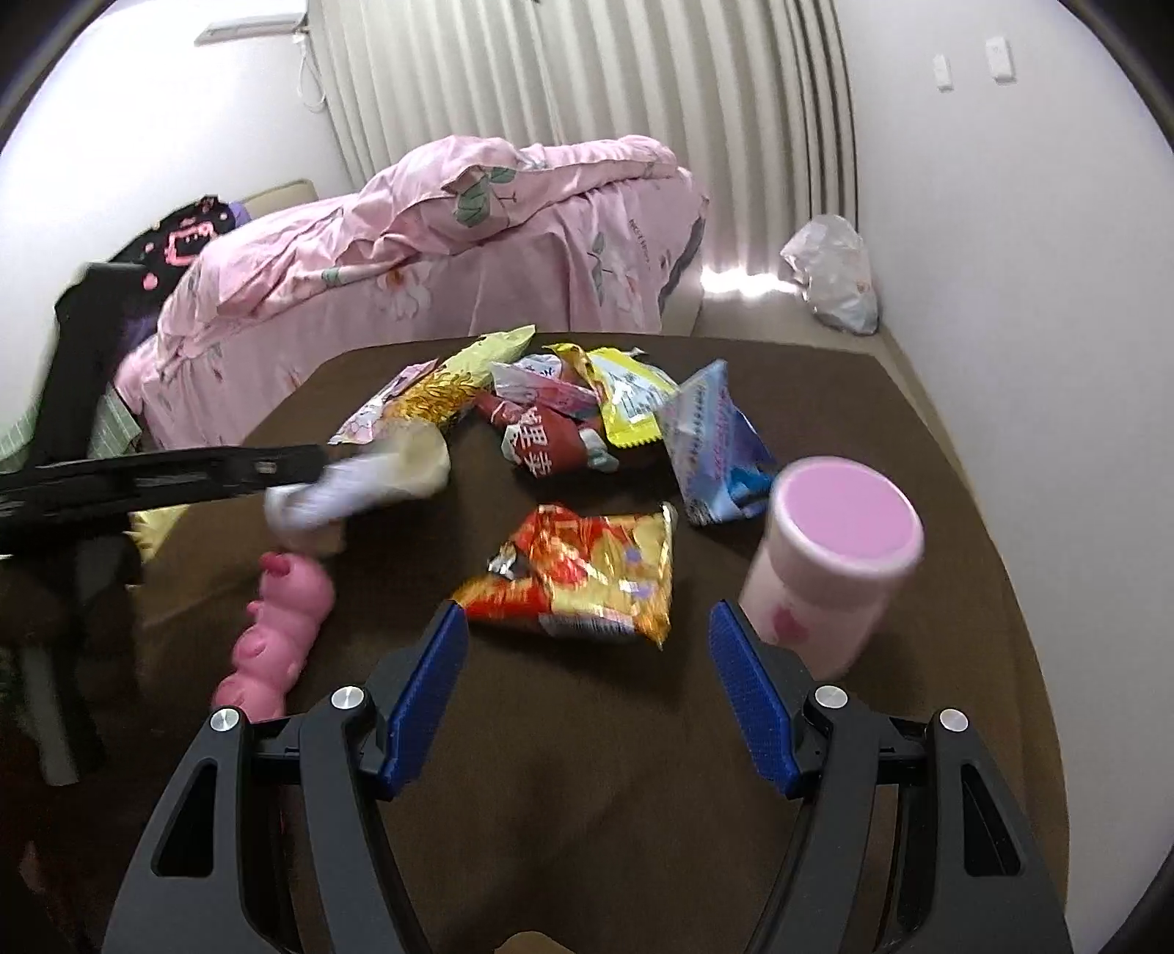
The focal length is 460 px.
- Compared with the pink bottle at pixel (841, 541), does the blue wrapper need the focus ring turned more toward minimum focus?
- No
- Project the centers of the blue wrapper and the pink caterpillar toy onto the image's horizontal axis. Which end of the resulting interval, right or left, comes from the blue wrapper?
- Right
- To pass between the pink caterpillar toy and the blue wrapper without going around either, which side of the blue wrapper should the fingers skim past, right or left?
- Left
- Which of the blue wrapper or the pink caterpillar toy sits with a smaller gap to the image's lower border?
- The pink caterpillar toy
